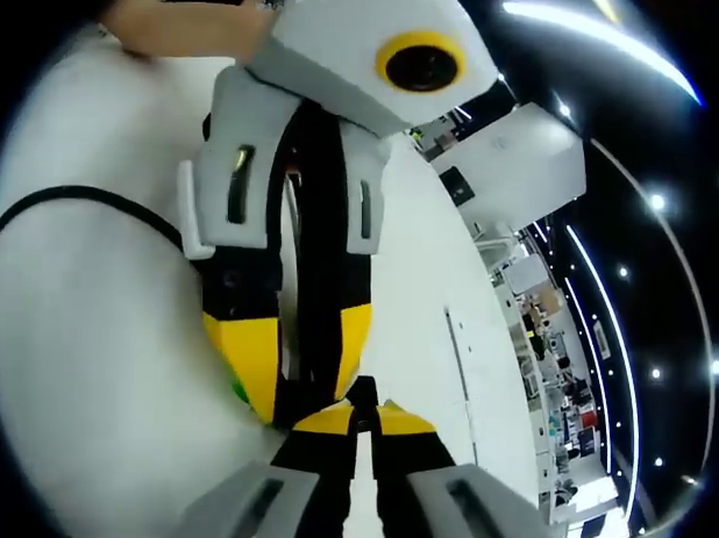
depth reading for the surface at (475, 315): 40.6 cm
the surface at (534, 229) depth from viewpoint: 467.4 cm
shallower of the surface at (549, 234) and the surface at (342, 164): the surface at (342, 164)
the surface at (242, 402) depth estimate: 8.1 cm
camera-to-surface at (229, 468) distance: 5.9 cm
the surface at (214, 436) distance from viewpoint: 6.4 cm
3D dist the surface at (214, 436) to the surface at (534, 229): 632.6 cm
